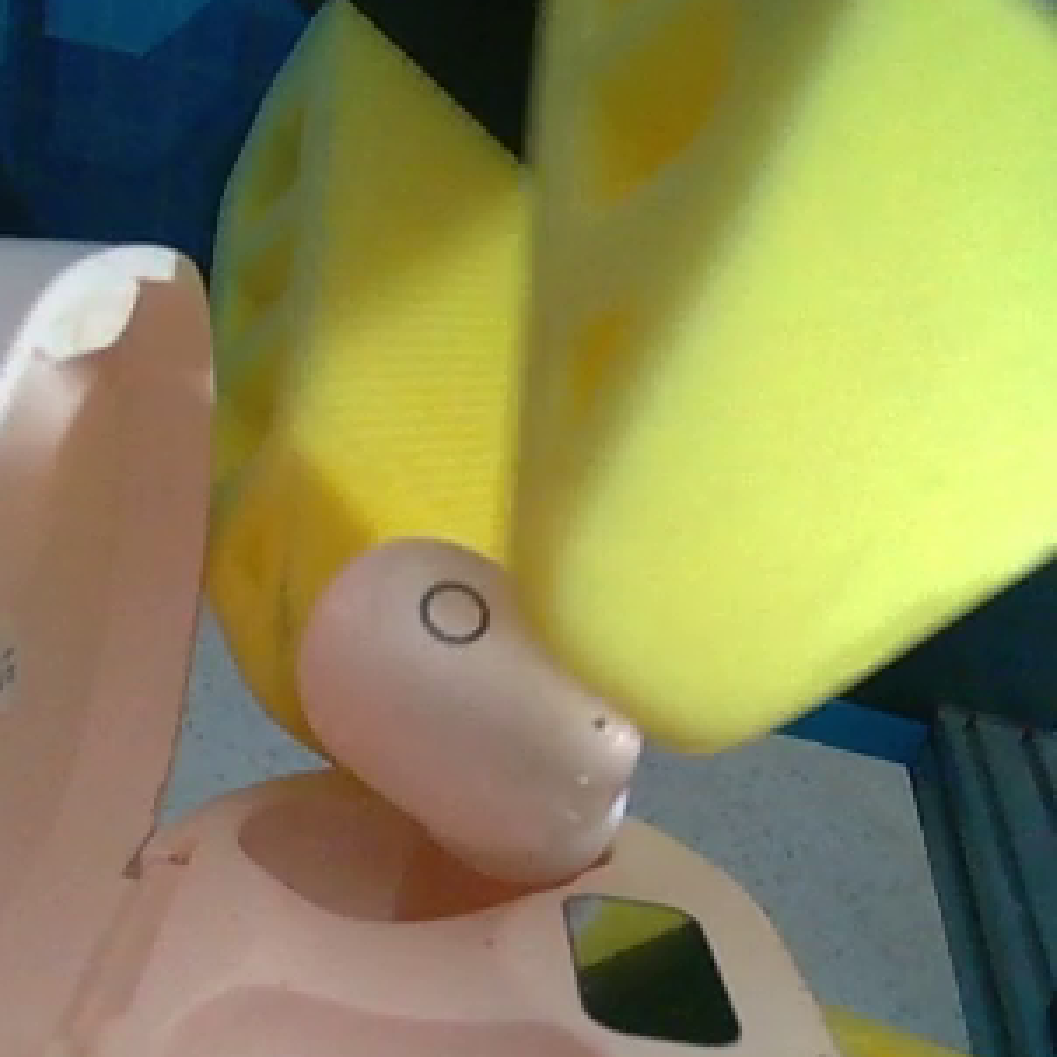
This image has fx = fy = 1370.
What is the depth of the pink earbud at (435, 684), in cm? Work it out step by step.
True size ≈ 2.3 cm
Edges: (332, 581), (604, 853)
Apparent size = √((604 − 332)² + (853 − 581)²) = 385 px
Distance = focal length × true size / apparent size = 1370 × 2.3 / 385 = 8.2 cm
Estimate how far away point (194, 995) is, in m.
0.064
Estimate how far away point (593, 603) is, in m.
0.066
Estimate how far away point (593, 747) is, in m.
0.075
